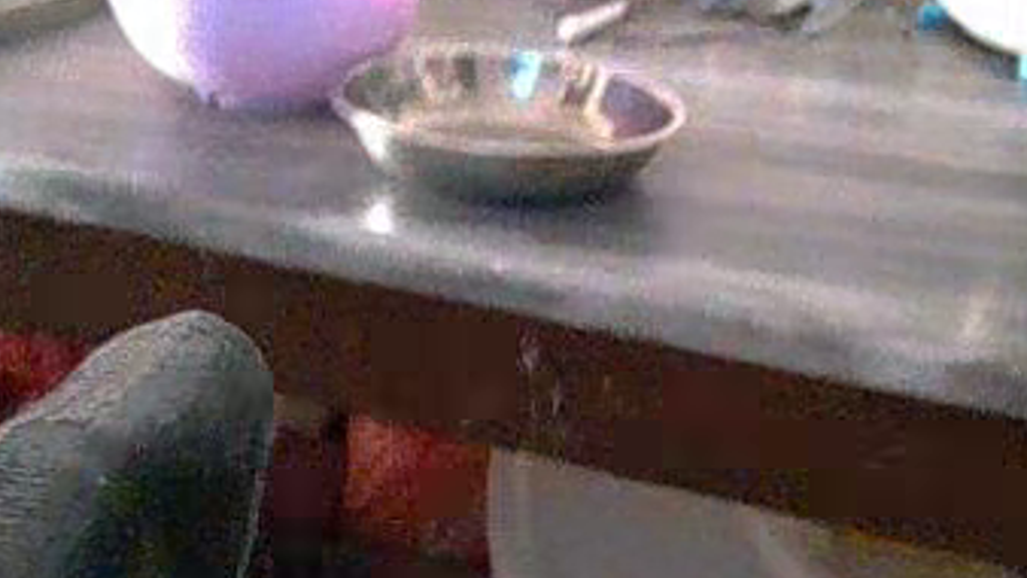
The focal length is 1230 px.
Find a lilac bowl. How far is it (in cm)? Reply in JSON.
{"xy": [265, 7], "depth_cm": 48.3}
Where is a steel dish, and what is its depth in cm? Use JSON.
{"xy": [511, 120], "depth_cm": 51.5}
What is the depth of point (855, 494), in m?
0.434
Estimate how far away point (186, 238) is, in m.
0.443
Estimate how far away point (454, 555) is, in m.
1.082
